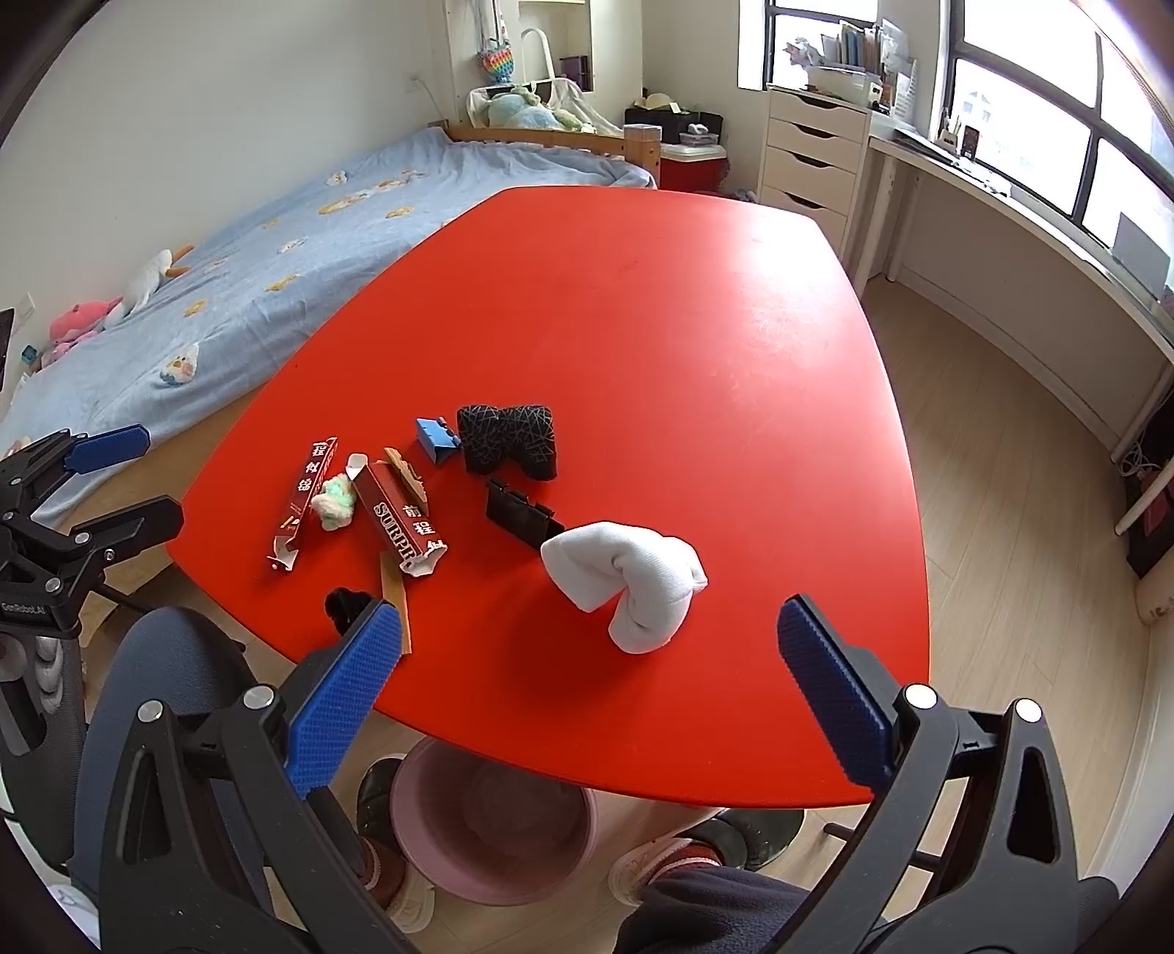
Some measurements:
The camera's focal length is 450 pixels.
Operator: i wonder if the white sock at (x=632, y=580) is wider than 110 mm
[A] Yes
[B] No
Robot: B
